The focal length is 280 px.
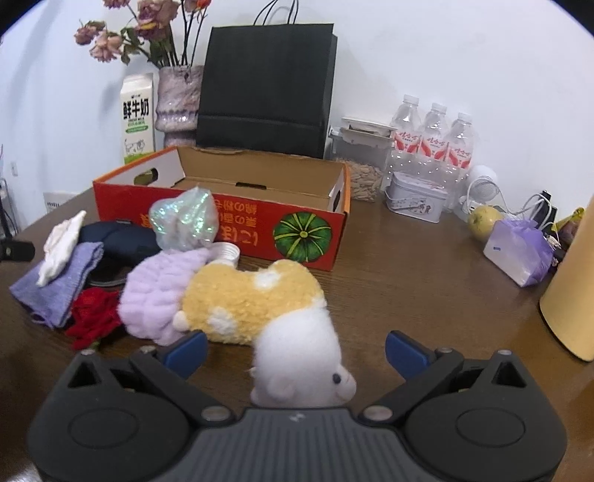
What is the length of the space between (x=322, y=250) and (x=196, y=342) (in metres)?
0.191

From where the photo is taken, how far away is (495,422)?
0.043 metres

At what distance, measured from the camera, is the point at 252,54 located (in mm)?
391

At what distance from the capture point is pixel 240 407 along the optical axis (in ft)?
0.528

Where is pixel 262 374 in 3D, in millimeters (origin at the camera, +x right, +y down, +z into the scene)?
(-20, 61, 148)

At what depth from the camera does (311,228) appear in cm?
26.9

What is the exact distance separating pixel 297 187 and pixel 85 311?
0.393 m

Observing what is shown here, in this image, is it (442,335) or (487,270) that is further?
(487,270)

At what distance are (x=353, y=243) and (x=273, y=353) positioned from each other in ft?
0.781

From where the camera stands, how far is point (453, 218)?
512mm

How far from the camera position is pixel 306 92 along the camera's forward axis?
0.406 metres

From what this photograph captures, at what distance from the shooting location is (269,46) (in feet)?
1.239

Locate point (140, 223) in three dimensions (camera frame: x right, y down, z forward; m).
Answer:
(-0.196, -0.055, 0.298)

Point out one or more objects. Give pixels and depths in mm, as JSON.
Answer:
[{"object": "brown wooden worktop", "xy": [408, 267], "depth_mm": 330}, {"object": "red box", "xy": [238, 223], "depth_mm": 278}]

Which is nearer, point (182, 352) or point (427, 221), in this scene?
point (182, 352)

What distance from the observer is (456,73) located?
404mm

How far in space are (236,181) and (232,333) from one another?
1.231ft

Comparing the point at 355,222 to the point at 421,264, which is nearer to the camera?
the point at 421,264
